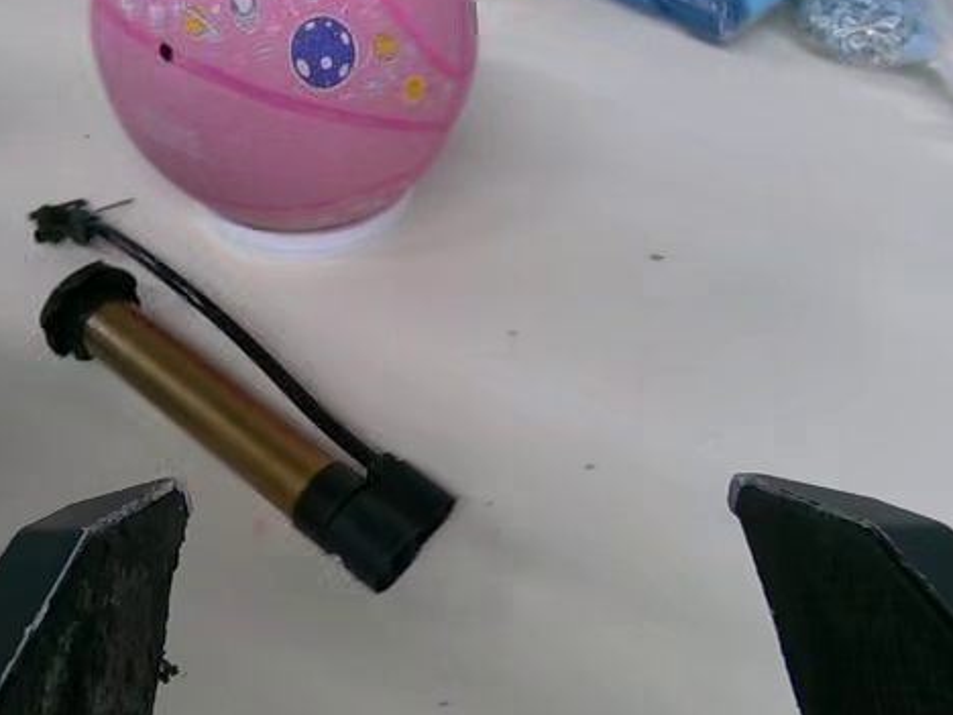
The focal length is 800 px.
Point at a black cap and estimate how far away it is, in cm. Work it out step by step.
Pixel: (94, 286)
Edge pixels: (51, 347), (119, 271)
Size in the image = sqrt((119 - 51)**2 + (347 - 271)**2) = 102 px
Actual size ~ 4.3 cm
Depth = focal length * actual size / size in the image = 800 * 4.3 / 102 = 33.7 cm
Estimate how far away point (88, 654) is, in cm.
7.1
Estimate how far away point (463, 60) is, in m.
0.345
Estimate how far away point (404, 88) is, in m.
0.324
